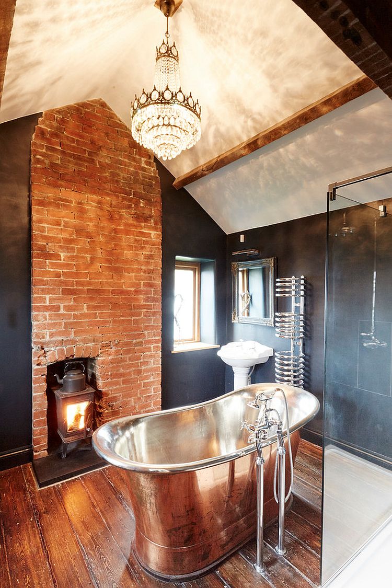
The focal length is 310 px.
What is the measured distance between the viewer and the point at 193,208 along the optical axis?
3783 millimetres

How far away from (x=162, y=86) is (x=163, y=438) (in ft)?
7.62

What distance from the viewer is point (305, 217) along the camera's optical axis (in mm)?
3178

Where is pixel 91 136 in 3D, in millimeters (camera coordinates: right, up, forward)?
(-996, 1508, 2982)

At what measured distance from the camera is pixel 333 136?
89.7 inches

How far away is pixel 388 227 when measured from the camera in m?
2.44

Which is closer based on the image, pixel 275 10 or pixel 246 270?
pixel 275 10

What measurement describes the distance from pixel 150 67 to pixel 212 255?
2.07 meters

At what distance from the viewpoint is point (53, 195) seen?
2.76 metres

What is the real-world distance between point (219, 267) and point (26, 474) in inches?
114

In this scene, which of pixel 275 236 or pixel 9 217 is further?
pixel 275 236

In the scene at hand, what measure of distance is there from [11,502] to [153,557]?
4.06 feet

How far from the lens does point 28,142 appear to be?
2689mm

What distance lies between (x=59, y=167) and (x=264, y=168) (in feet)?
6.14

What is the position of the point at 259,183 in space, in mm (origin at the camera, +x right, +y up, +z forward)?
(633, 1105, 3113)

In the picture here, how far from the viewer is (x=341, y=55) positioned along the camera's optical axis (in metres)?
1.79

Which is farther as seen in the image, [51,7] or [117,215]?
[117,215]

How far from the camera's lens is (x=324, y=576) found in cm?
157

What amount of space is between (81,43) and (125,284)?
1.92 meters

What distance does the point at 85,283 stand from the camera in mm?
2930

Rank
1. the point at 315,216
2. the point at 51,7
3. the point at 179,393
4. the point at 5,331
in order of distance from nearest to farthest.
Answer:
the point at 51,7
the point at 5,331
the point at 315,216
the point at 179,393

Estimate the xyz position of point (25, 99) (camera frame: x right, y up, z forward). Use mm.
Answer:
(-1283, 1471, 2355)

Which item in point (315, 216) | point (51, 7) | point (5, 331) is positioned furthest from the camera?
point (315, 216)
